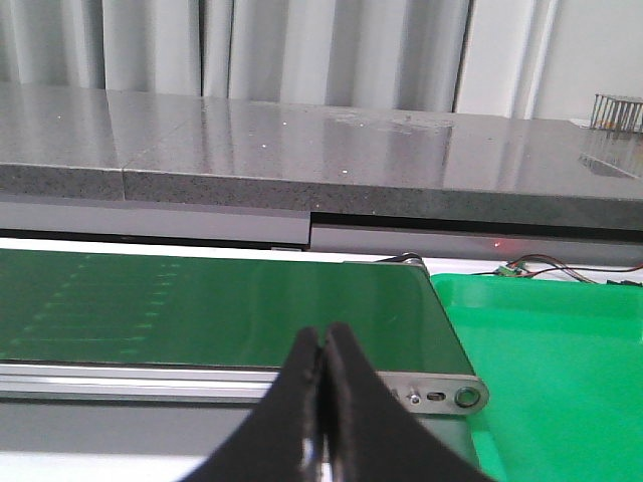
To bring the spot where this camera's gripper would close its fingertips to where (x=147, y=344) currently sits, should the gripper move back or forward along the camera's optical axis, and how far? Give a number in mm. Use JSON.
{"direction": "forward", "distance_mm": 206}

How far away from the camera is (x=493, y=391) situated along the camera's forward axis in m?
0.406

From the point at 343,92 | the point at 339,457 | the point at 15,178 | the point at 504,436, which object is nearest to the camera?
the point at 339,457

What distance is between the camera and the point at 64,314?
0.348m

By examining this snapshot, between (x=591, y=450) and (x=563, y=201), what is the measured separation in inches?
13.20

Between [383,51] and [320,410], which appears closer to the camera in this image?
[320,410]

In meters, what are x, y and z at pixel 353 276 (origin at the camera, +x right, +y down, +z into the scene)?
(0.030, 0.041, 0.429)

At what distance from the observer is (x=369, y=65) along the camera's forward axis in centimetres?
120.6

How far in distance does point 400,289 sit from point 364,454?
0.354 metres

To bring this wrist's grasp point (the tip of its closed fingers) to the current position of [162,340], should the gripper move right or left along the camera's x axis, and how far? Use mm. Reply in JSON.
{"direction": "left", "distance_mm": 106}

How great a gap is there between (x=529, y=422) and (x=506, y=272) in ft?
0.803

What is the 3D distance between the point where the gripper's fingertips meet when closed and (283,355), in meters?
0.213

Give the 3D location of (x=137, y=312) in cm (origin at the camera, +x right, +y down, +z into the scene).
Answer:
(-13.0, 6.0, 35.6)

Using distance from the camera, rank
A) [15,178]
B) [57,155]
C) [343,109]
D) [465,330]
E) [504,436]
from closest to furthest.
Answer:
1. [504,436]
2. [465,330]
3. [15,178]
4. [57,155]
5. [343,109]

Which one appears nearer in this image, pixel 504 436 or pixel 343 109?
pixel 504 436

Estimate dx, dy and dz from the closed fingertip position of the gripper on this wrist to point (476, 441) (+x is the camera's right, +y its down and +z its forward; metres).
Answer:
(0.099, 0.104, 0.204)

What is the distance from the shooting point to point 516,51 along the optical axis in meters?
1.157

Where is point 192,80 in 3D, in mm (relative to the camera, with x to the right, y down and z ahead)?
(-297, -350, 1169)

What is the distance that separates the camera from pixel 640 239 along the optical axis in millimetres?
645

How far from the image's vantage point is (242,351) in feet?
1.059

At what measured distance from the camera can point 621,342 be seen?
483 mm

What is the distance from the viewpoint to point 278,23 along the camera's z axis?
1172 mm

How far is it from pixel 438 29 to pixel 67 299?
1.054 meters

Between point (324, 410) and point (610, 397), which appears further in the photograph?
point (610, 397)

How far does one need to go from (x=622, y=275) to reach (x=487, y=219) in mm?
185

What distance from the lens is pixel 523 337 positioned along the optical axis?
0.480 m

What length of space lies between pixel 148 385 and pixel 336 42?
100.8 centimetres
